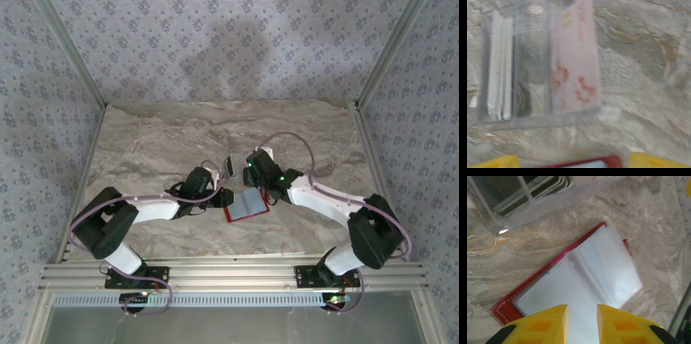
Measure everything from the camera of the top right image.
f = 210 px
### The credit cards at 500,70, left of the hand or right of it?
Left

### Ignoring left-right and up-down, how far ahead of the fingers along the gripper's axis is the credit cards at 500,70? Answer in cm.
Approximately 9cm

